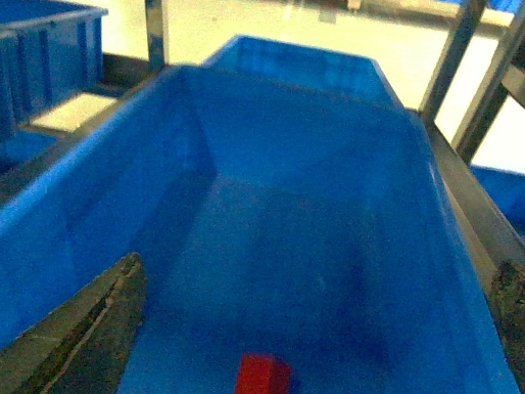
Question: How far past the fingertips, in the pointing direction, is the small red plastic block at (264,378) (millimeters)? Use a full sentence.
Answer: The remaining forward travel before the fingers are even with the small red plastic block at (264,378) is 124 mm.

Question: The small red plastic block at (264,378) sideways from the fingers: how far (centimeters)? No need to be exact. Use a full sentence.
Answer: Lining my fingers up with the small red plastic block at (264,378) takes a sideways move of 2 cm to the left.

